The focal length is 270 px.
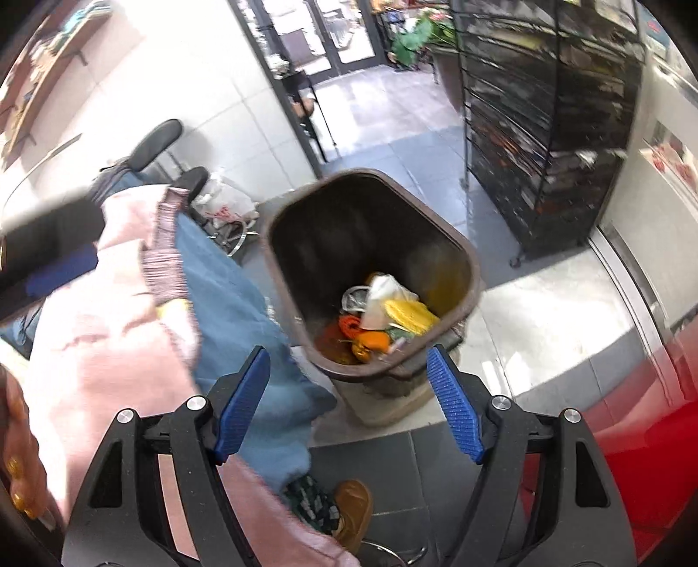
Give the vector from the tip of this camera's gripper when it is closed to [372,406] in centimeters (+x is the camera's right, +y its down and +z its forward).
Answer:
(4.1, 21.2, 36.7)

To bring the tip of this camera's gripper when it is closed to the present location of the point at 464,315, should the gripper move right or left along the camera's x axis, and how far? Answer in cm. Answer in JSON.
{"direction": "right", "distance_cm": 10.6}

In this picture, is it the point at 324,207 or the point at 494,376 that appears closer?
the point at 324,207

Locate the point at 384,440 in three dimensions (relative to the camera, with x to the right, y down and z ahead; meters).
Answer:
(0.093, 0.433, 0.643)

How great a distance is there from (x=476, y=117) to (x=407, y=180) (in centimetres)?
47.9

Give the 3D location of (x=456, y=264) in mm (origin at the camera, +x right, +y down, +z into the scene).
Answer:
(126, -21, 304)

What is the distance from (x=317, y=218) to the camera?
1.459 ft

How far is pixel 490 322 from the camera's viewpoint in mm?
727

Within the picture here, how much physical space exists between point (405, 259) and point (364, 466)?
1.864 feet

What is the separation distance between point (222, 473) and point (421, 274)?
41.4 centimetres

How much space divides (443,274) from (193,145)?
4.283ft

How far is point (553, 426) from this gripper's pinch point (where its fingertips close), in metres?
0.096

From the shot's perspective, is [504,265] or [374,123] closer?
[504,265]

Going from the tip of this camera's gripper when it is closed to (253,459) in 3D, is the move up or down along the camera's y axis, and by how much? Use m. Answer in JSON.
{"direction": "down", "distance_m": 0.122}

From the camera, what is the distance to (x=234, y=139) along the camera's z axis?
3.516ft

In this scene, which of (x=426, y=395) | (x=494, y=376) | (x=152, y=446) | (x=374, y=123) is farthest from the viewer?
(x=374, y=123)

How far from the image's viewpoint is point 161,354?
14.2cm

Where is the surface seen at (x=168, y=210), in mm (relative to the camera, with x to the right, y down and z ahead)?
(-301, -118, 358)

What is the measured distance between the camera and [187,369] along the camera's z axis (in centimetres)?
14.3

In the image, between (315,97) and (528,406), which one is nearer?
(528,406)

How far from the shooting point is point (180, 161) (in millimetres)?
1051

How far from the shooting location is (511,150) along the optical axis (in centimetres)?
61.8

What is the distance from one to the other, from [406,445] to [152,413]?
2.222ft

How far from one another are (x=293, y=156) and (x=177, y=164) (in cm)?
59.8

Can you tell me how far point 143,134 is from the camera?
0.874 metres

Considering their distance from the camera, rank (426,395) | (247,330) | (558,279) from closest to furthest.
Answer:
1. (247,330)
2. (426,395)
3. (558,279)

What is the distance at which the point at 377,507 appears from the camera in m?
0.534
